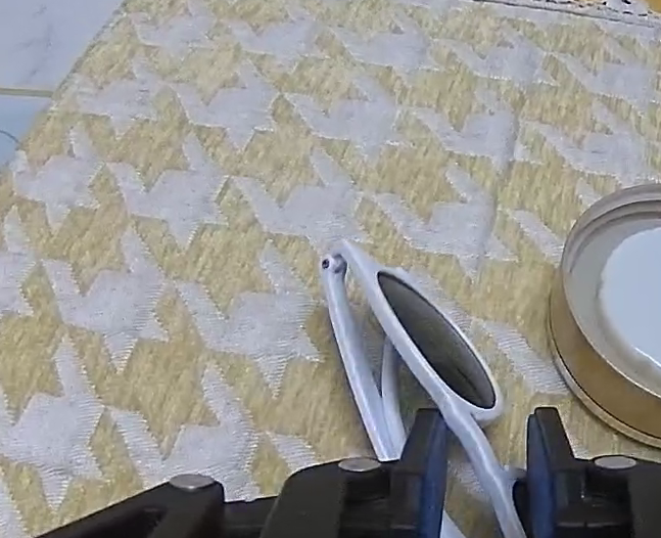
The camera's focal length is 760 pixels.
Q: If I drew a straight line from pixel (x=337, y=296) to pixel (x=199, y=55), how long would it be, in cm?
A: 13.4
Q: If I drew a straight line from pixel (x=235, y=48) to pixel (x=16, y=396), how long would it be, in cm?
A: 15.8
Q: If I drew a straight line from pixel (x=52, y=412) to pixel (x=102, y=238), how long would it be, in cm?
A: 6.0
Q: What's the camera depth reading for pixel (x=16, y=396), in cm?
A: 20.0
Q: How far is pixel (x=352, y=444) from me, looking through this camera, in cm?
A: 18.8
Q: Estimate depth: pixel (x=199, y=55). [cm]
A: 28.8
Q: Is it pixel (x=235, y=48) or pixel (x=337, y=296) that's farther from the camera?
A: pixel (x=235, y=48)
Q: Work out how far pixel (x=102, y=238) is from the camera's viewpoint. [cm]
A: 23.4
